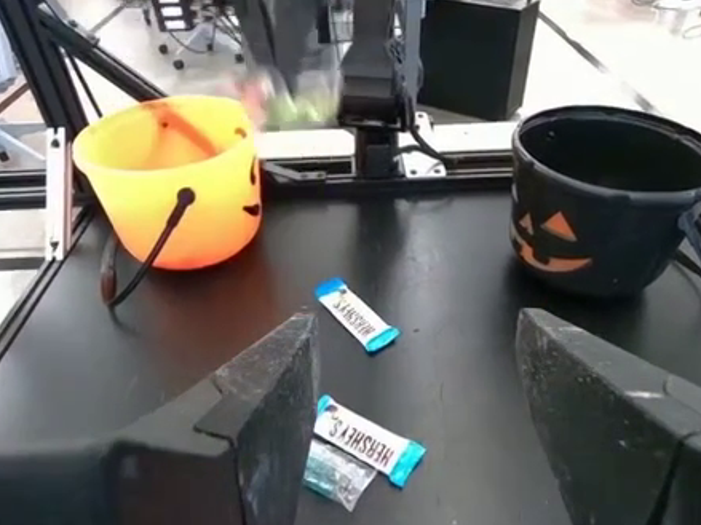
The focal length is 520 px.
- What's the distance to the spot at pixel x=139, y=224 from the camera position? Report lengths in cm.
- Roughly 48.2 cm
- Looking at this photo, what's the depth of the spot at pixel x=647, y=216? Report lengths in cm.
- Roughly 40.1 cm
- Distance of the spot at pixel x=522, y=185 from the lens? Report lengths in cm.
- Roughly 45.9 cm
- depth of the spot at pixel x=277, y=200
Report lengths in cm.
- Roughly 65.2 cm
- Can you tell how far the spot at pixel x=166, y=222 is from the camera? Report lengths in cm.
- Roughly 46.7 cm
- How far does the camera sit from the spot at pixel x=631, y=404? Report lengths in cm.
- Roughly 6.7 cm
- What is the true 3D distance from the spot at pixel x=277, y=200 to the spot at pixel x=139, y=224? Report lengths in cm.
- Roughly 20.3 cm
